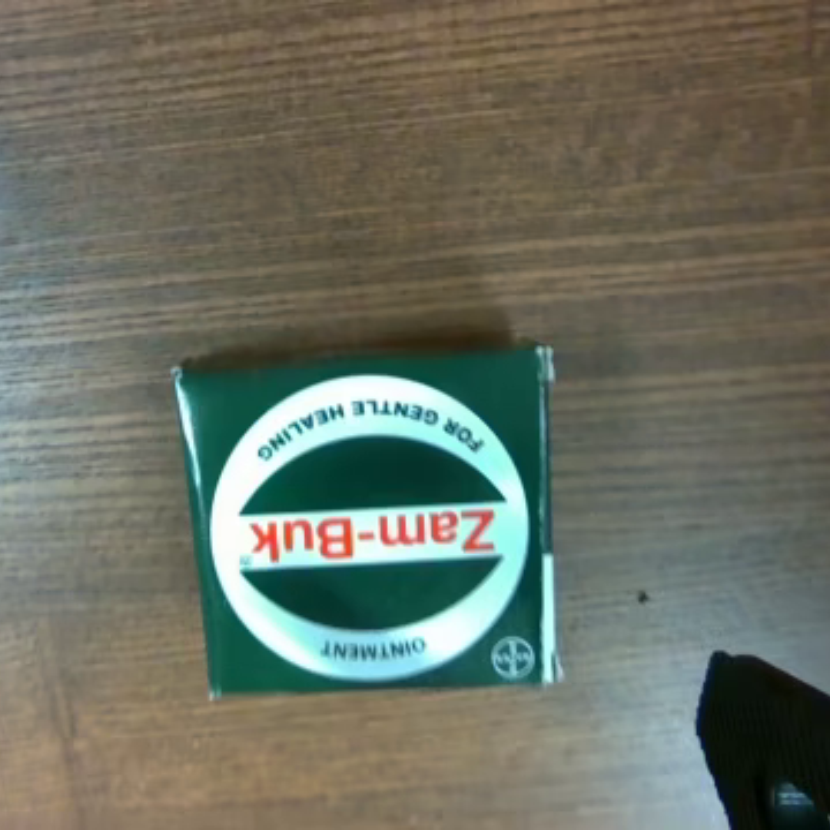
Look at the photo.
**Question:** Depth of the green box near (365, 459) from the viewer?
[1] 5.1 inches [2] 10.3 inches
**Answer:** 1

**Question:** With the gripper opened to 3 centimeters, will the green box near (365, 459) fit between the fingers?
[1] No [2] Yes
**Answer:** 1

